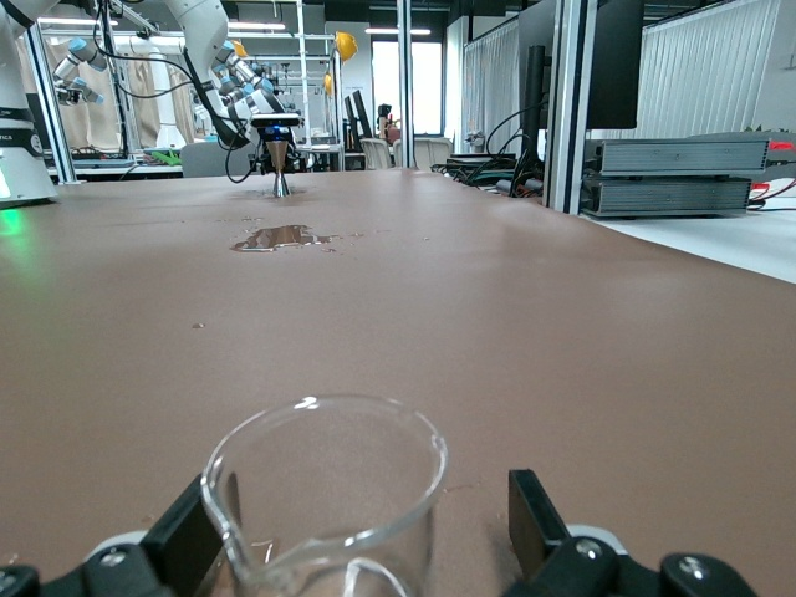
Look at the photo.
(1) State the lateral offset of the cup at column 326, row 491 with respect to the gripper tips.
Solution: Left by 0.016 meters
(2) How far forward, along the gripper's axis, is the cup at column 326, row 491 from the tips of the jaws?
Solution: 0.008 meters
